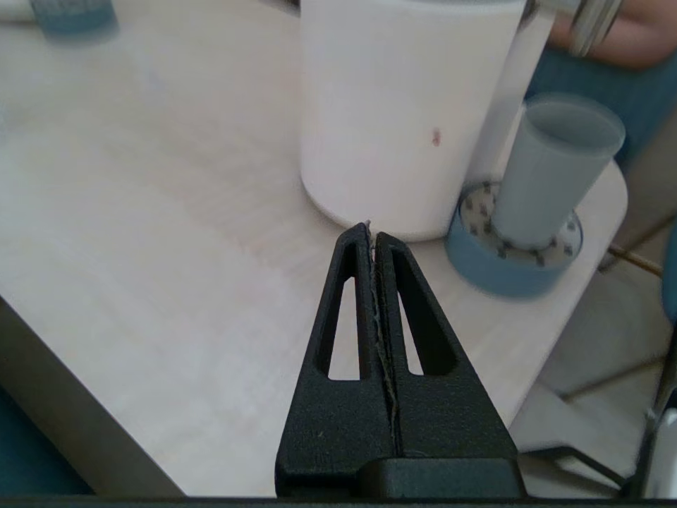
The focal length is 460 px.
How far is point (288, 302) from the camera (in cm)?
42.9
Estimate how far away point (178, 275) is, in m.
0.445
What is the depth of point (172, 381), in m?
0.372
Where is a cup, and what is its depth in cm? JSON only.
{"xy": [570, 135], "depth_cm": 38.8}
